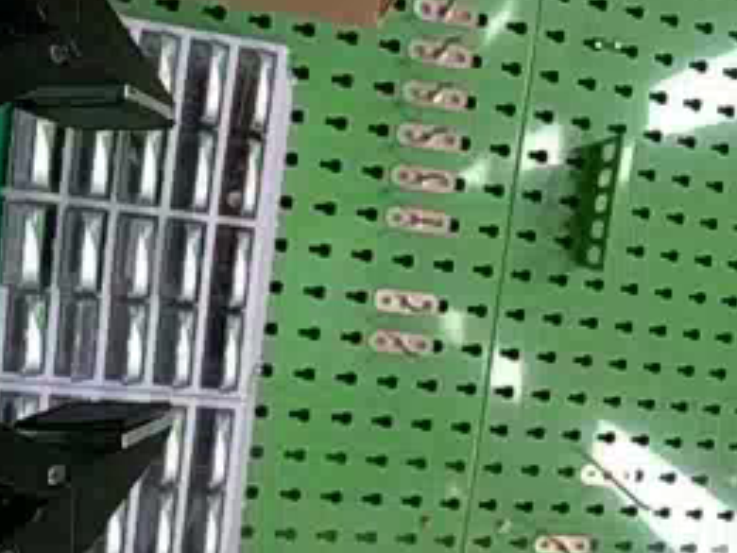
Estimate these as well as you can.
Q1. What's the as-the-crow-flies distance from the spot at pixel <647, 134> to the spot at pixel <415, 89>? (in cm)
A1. 30.9cm.

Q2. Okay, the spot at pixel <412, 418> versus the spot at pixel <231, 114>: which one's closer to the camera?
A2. The spot at pixel <231, 114>.

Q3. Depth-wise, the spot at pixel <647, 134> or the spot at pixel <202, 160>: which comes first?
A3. The spot at pixel <202, 160>.

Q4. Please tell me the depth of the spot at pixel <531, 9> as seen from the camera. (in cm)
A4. 72.7cm.

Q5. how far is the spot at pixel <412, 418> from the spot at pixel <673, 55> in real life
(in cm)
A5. 57.0cm.

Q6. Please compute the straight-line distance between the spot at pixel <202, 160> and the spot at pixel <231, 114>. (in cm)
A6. 5.0cm.

